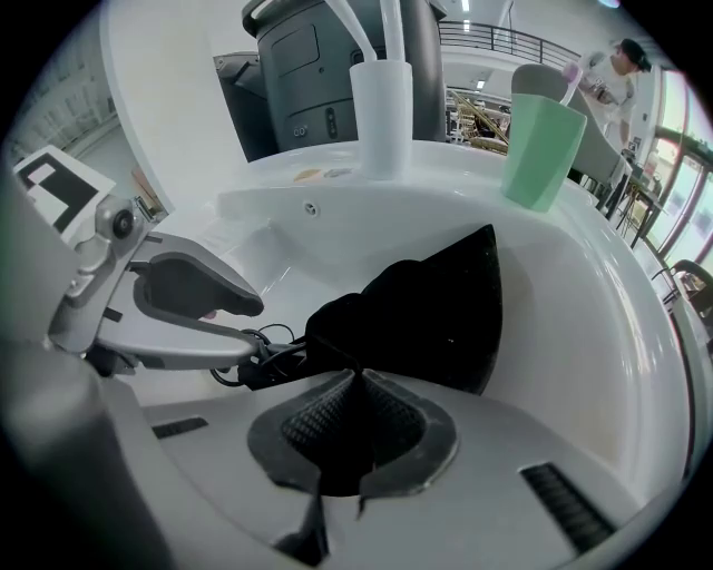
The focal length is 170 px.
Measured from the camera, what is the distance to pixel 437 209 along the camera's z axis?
0.456 feet

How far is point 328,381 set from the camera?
0.088m

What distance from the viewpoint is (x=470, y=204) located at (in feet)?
0.399

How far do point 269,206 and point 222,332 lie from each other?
0.733ft

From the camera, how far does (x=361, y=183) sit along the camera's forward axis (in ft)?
0.528

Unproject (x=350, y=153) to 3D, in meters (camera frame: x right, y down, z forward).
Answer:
(-0.012, -0.192, 0.207)

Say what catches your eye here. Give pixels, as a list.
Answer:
- green cup [543,134]
- black bag [435,301]
- white cup [381,111]

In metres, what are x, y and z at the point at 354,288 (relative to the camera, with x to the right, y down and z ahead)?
(-0.006, 0.006, 0.257)

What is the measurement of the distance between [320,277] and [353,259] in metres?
0.074

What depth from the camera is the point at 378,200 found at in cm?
16.2

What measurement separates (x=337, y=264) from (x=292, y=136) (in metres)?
0.505

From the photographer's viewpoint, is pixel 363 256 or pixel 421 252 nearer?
pixel 421 252

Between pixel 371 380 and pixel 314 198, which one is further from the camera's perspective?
pixel 314 198

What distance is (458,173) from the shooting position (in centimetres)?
15.2

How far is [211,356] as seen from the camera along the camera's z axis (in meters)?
0.072

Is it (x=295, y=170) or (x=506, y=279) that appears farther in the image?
(x=295, y=170)

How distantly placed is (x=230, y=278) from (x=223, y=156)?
45.0cm

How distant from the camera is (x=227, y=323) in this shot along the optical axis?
0.220m
